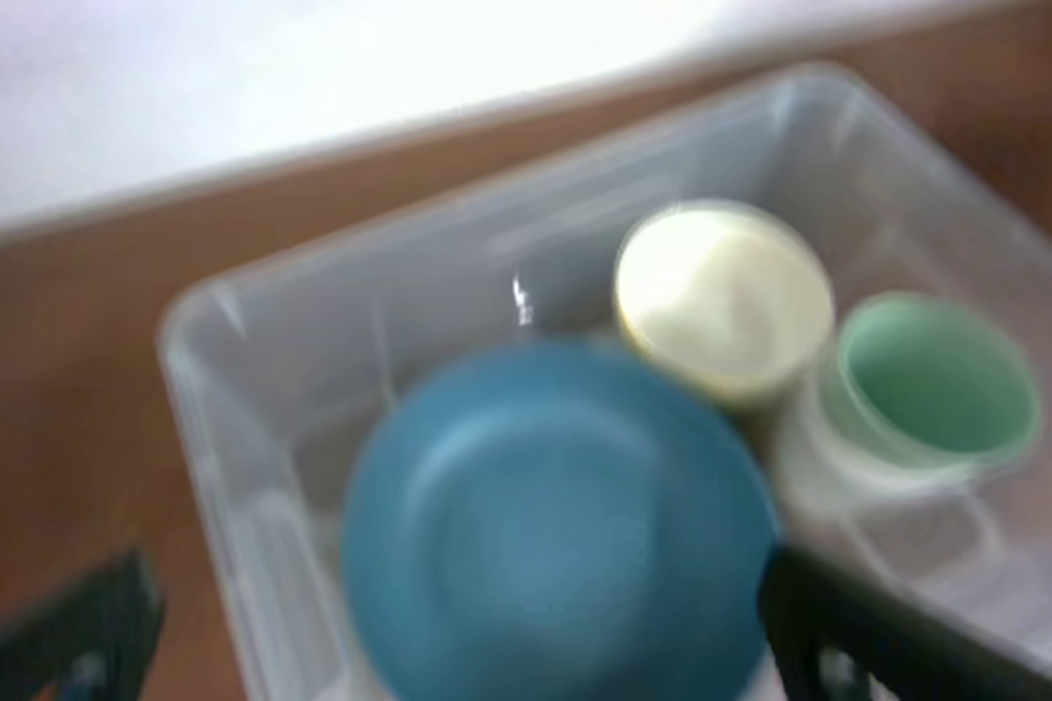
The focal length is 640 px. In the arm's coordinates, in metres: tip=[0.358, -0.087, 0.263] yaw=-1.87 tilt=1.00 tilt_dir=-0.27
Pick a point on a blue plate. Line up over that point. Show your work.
Blue plate: pixel (562, 528)
Going straight down, the gripper lands at: (484, 682)
Gap right in the image ≈ 0.042 m
Gap up in the image ≈ 0.075 m
Image right, in the arm's axes = (cos(yaw), sin(yaw)) = (cos(-1.87), sin(-1.87)) = (-0.295, -0.956)
Image up, in the arm's axes = (-sin(yaw), cos(yaw)) = (0.956, -0.295)
Move = gap right × image right + gap up × image up = 0.042 × (-0.295, -0.956) + 0.075 × (0.956, -0.295) = (0.059, -0.062) m
New position = tip + move = (0.358, -0.087) + (0.059, -0.062) = (0.417, -0.149) m
Distance to move = √(0.059² + (-0.062)²) = 0.086 m
Lined up before the move (within 0.02 m)? 0.086 ≥ 0.02, so no
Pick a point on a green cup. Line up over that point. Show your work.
Green cup: pixel (928, 390)
Going straight down, the gripper lands at: (484, 682)
Gap right in the image ≈ 0.216 m
Gap up in the image ≈ 0.122 m
Image right, in the arm's axes = (cos(yaw), sin(yaw)) = (cos(-1.87), sin(-1.87)) = (-0.295, -0.956)
Image up, in the arm's axes = (-sin(yaw), cos(yaw)) = (0.956, -0.295)
Move = gap right × image right + gap up × image up = 0.216 × (-0.295, -0.956) + 0.122 × (0.956, -0.295) = (0.053, -0.242) m
New position = tip + move = (0.358, -0.087) + (0.053, -0.242) = (0.411, -0.329) m
Distance to move = √(0.053² + (-0.242)²) = 0.248 m
Lined up before the move (within 0.02 m)? 0.248 ≥ 0.02, so no
